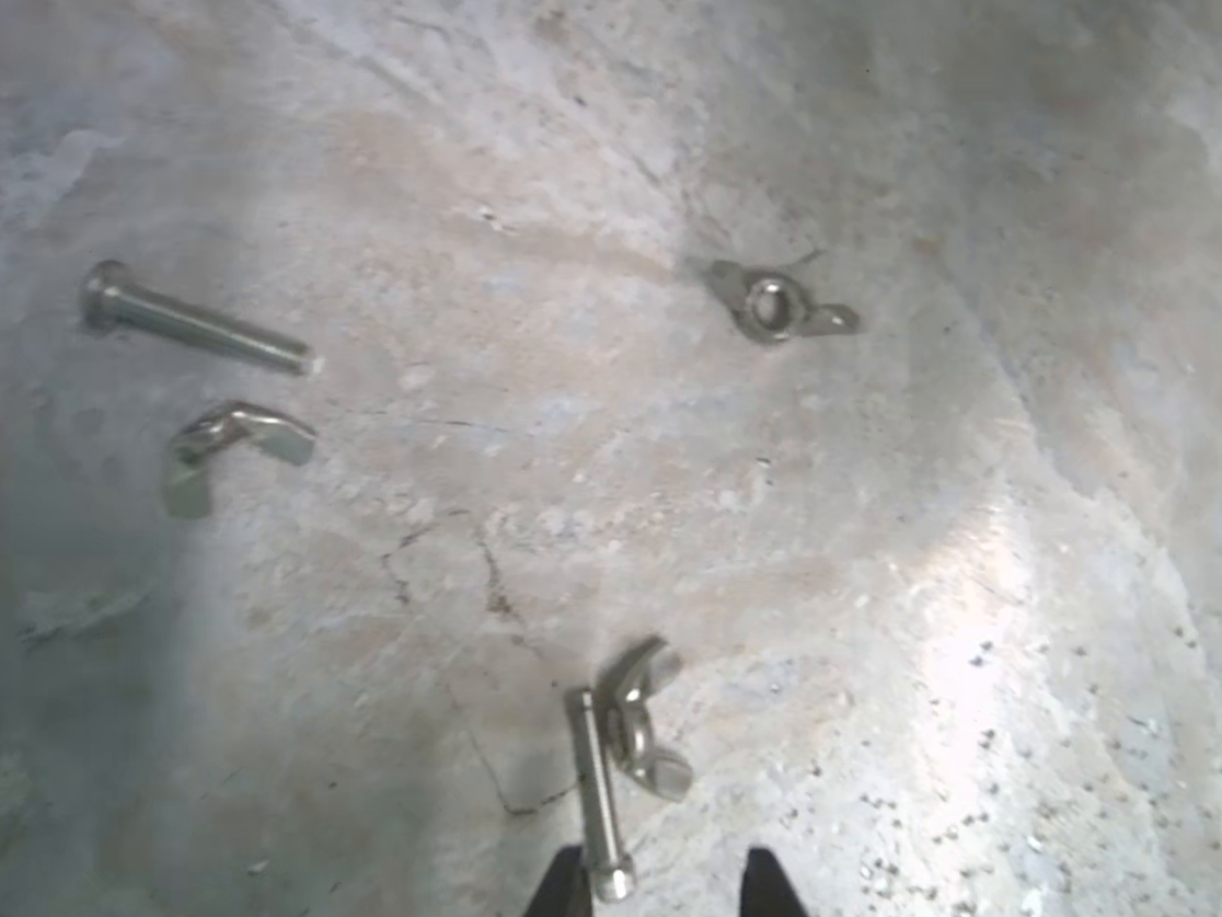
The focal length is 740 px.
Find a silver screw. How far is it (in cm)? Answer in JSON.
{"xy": [113, 297], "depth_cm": 13.6}
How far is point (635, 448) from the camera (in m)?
0.143
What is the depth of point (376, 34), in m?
0.139
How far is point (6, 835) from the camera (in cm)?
13.7
